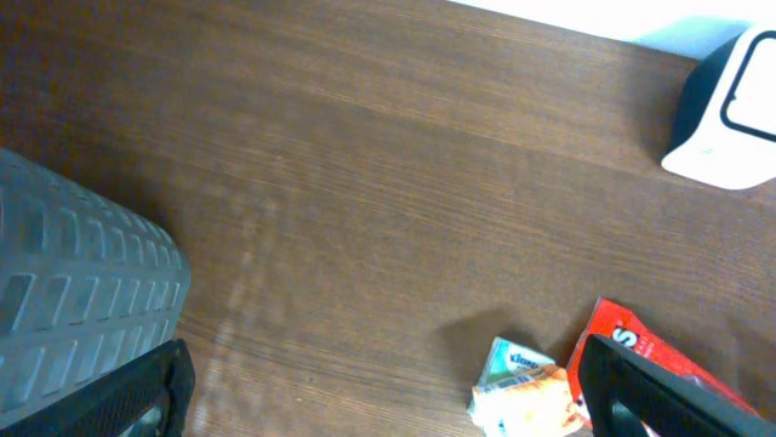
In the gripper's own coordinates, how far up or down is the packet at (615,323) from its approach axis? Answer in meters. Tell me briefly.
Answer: It's 0.178 meters down in the gripper's frame.
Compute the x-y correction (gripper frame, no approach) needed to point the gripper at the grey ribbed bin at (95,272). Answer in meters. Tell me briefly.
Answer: Shift 0.171 meters left and 0.055 meters down.
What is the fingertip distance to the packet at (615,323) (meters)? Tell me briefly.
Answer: 0.353 meters away.
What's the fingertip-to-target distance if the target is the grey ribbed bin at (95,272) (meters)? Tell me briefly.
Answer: 0.215 meters, roughly.
